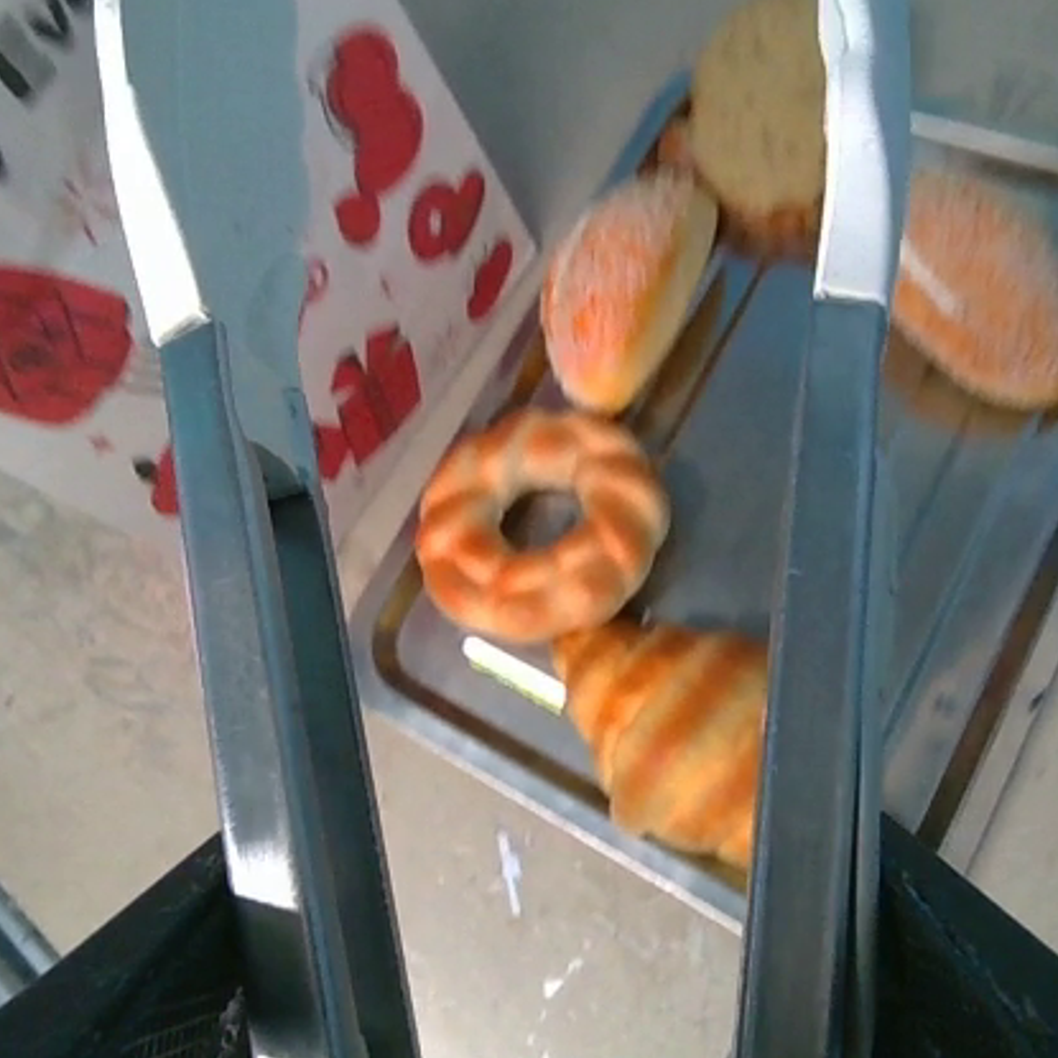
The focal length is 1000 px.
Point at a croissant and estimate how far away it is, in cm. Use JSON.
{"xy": [664, 702], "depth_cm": 35.2}
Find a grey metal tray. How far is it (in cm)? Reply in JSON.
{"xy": [1010, 506], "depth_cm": 38.8}
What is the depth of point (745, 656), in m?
0.36
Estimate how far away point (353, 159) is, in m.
0.36
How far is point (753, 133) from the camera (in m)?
0.44
